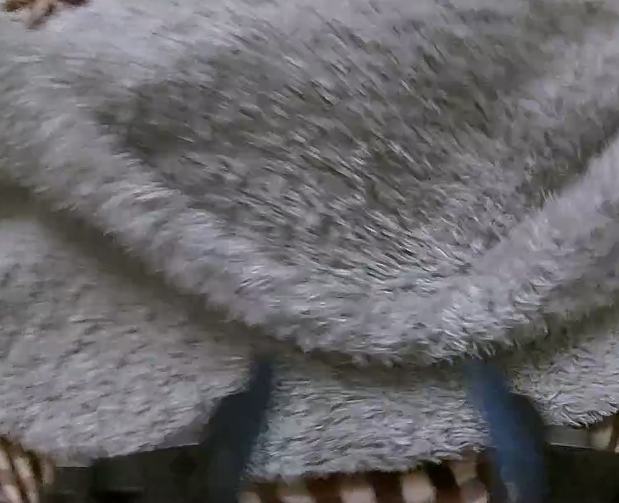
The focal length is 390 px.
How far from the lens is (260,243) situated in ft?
0.488

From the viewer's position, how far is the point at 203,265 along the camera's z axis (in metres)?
0.144

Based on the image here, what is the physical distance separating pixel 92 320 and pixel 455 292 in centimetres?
14.9

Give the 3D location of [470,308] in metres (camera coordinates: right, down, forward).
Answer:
(0.059, 0.021, 0.133)

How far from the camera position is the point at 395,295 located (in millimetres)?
139

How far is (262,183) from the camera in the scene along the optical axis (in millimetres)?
147

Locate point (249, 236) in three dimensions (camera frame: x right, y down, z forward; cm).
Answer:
(-2.3, -0.6, 14.9)

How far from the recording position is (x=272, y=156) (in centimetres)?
14.5

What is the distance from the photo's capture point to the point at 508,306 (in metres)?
0.130

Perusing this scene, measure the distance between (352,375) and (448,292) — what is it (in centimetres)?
4.8

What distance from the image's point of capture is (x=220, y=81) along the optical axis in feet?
0.465

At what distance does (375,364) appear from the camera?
0.455ft

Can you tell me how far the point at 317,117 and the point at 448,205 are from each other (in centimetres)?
6.0

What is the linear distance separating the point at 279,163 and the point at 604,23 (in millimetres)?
184

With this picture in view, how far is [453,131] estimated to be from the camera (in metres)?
0.138

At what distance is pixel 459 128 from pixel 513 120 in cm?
2.5

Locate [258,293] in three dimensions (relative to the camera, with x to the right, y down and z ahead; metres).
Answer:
(-0.019, 0.015, 0.143)
